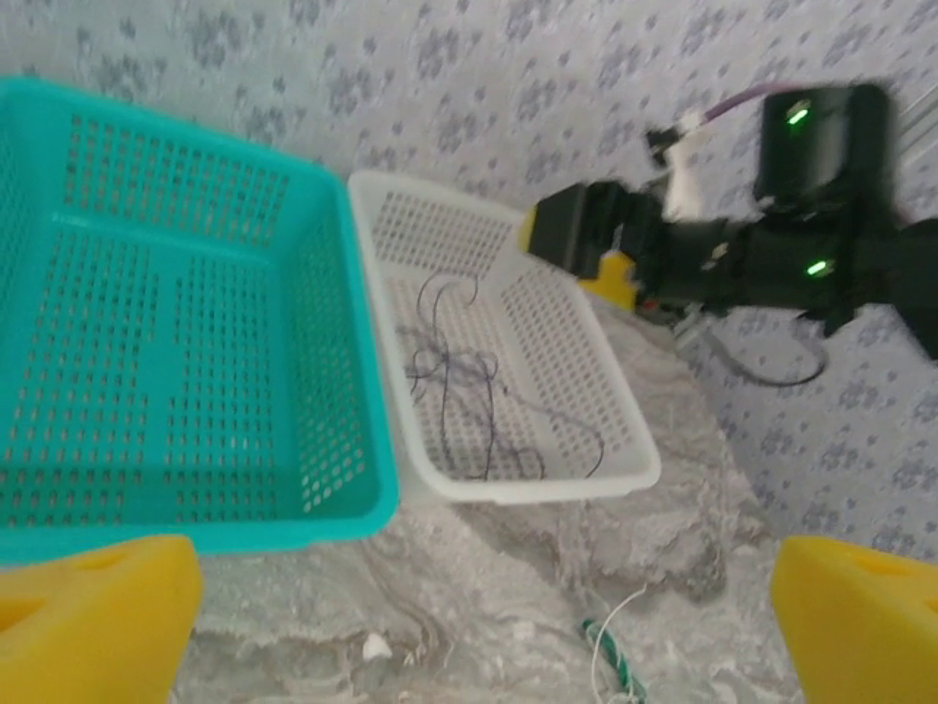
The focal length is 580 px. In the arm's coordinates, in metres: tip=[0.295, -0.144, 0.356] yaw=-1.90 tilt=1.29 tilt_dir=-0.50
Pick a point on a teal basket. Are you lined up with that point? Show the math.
Teal basket: pixel (191, 385)
Spot straight below the gripper: below the image
Error right in the image ≈ -0.072 m
Error up in the image ≈ 0.258 m
Image right, in the arm's axes = (cos(yaw), sin(yaw)) = (cos(-1.90), sin(-1.90)) = (-0.323, -0.946)
Image up, in the arm's axes = (-sin(yaw), cos(yaw)) = (0.946, -0.323)
Move = error right * image right + error up * image up = -0.072 * (-0.323, -0.946) + 0.258 * (0.946, -0.323) = (0.267, -0.015) m
Goal = tip + move = (0.295, -0.144) + (0.267, -0.015) = (0.562, -0.159) m
Length of the move = sqrt(0.267^2 + (-0.015)^2) = 0.267 m
Lined up (within 0.02 m)? 0.267 >= 0.02, so no
